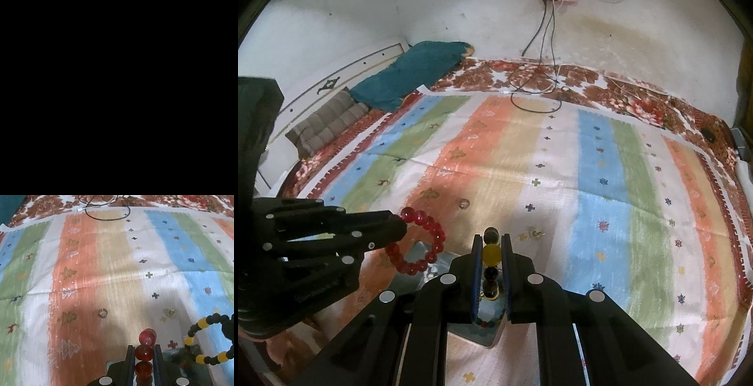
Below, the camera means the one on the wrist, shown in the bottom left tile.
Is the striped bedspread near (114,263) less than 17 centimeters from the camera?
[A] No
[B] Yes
A
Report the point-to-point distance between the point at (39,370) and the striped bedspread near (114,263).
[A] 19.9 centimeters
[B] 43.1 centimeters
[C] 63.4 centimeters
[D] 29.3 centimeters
D
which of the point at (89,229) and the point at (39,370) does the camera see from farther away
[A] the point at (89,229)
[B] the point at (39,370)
A
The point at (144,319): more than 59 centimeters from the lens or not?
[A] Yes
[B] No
B
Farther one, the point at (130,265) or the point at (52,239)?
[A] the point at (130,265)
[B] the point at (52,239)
B
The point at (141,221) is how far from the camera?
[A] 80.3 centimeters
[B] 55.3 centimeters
B
